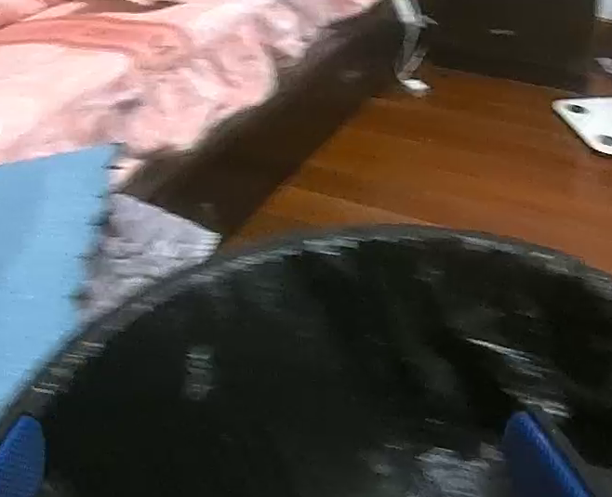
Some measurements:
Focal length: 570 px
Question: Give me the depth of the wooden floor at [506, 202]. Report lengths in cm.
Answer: 121.3

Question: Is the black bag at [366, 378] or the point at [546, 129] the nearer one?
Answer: black bag at [366, 378]

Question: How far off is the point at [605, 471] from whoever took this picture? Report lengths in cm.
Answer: 8.3

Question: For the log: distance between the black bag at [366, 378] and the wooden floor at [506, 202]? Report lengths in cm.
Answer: 98.2

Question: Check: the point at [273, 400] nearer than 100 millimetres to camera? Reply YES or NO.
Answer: NO.

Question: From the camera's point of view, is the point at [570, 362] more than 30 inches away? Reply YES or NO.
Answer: NO.

